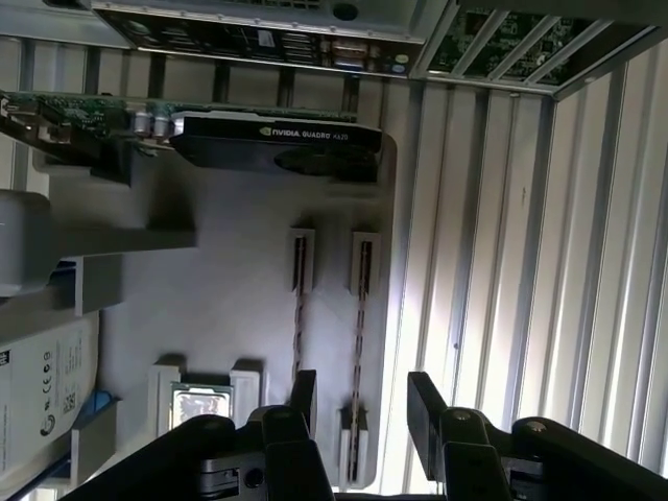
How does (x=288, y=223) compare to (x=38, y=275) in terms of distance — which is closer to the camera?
(x=38, y=275)

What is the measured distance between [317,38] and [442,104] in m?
0.087

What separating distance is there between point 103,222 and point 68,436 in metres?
0.120

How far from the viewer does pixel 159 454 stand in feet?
0.298

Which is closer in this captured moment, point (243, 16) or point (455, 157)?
point (243, 16)

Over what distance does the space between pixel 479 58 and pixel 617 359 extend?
0.202m

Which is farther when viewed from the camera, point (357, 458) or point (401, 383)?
point (401, 383)

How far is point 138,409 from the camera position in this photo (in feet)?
0.820

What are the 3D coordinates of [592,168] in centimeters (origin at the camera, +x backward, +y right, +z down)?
(-24.9, 15.7, -5.2)

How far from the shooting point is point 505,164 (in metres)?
0.247

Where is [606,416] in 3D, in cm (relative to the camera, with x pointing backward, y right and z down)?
(-25.9, 17.3, 10.3)

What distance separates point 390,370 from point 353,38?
0.185 meters

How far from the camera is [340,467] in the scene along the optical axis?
0.751ft

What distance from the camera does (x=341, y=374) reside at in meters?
0.249

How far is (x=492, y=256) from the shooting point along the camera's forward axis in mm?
251

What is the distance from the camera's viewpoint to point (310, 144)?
171 millimetres

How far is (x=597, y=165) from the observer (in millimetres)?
249

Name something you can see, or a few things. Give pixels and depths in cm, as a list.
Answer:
- processor [199, 401]: 23.8 cm
- parts tray [230, 252]: 24.4 cm
- graphics card [277, 142]: 16.9 cm
